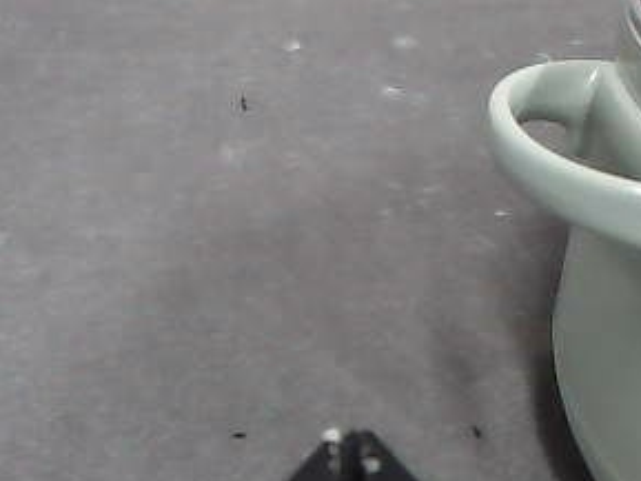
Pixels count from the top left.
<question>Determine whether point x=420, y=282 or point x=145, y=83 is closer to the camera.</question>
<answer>Point x=420, y=282</answer>
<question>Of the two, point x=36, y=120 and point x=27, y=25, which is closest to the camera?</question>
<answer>Point x=36, y=120</answer>
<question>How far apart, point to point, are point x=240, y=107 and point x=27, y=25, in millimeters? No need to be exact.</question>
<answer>Roughly 170 mm</answer>
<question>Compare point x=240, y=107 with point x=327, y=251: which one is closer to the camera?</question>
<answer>Point x=327, y=251</answer>
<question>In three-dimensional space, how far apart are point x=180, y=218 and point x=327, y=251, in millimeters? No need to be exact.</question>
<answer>Roughly 63 mm</answer>
